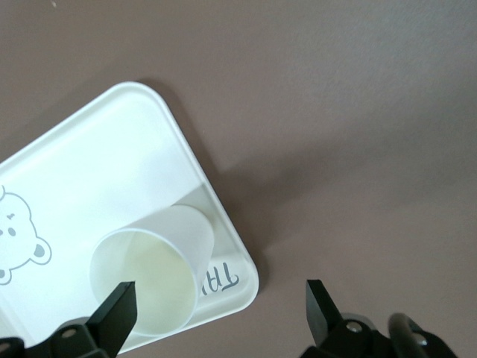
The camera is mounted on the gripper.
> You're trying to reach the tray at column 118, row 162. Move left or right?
left
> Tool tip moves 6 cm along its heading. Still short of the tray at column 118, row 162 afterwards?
yes
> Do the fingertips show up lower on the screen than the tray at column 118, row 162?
yes
